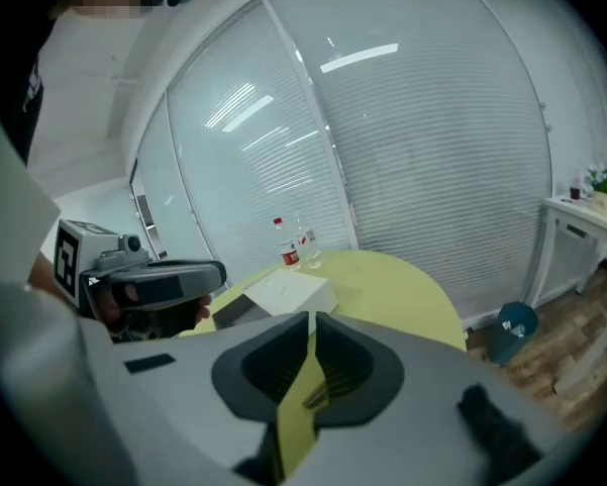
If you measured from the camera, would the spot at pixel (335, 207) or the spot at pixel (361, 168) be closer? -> the spot at pixel (361, 168)
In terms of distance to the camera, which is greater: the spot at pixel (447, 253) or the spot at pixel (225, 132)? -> the spot at pixel (225, 132)
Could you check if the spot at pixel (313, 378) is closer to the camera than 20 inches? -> yes
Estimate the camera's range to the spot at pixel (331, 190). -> approx. 25.0 inches
